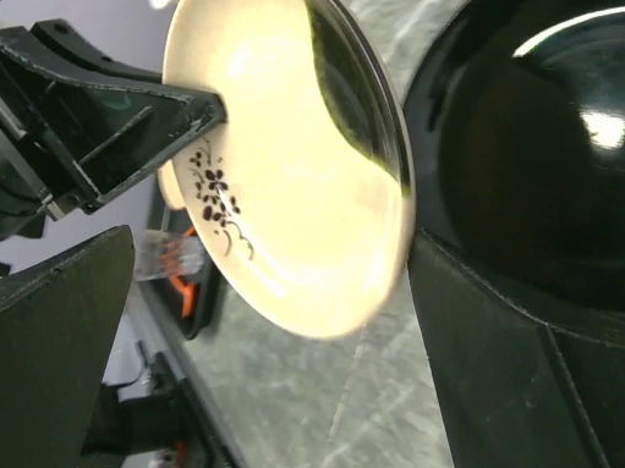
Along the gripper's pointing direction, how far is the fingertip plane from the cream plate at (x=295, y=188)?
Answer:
2 inches.
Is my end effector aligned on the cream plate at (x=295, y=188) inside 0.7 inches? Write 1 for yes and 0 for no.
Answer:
0
